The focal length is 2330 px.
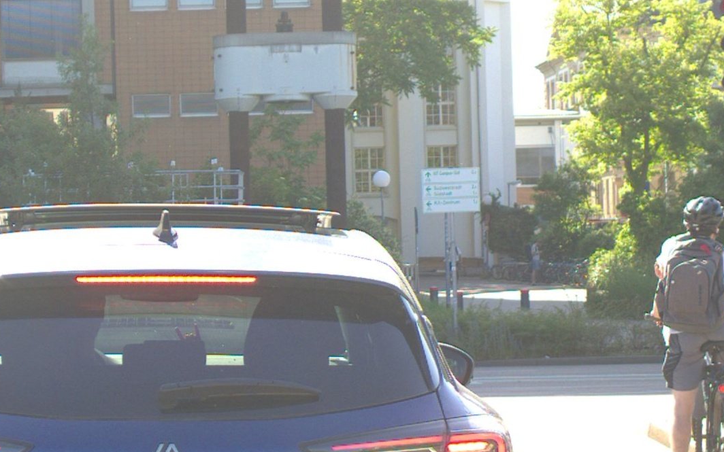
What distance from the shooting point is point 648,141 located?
7747cm

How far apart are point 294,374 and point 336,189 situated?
205 ft

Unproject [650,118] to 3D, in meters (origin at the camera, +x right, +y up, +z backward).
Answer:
(9.45, 3.51, -77.18)

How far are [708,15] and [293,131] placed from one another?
56.9 ft

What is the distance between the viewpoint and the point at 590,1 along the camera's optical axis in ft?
261

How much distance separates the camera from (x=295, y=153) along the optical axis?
6656cm

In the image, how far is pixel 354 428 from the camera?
4.97 metres

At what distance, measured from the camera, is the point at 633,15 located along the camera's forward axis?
261ft

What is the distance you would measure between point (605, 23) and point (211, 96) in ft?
44.4

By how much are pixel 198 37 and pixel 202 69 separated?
1.10 metres

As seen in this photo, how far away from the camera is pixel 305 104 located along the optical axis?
67.8m

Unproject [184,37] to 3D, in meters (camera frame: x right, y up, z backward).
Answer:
(-6.07, 6.40, -79.44)

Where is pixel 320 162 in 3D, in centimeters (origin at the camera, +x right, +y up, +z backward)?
(-119, 179, -6660)

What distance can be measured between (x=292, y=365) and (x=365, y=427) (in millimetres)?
247

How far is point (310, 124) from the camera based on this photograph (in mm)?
68766

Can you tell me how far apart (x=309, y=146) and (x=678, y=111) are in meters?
14.6

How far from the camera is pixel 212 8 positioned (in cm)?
7949

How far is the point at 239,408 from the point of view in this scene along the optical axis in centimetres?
489
